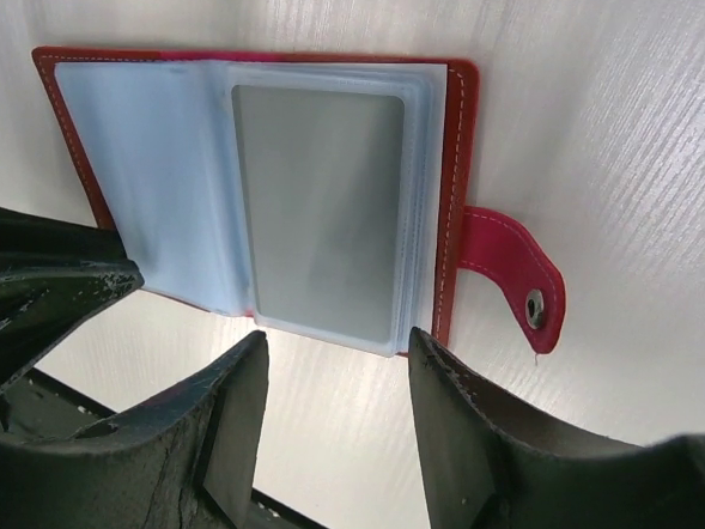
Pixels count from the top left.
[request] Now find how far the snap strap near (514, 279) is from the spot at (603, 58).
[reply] 6.0 centimeters
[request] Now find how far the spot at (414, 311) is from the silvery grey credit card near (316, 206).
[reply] 5.0 centimeters
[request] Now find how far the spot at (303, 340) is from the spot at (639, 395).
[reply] 12.6 centimeters
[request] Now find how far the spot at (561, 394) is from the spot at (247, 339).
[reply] 11.3 centimeters
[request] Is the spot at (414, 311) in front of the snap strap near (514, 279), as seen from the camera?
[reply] no
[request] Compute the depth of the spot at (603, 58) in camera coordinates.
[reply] 11.4 centimeters
